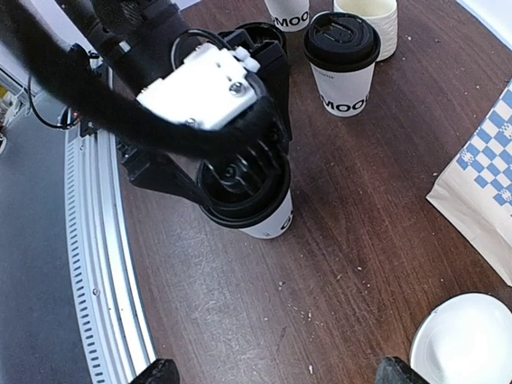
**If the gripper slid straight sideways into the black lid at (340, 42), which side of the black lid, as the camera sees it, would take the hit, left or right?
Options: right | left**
left

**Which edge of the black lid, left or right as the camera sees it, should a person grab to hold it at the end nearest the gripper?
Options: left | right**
left

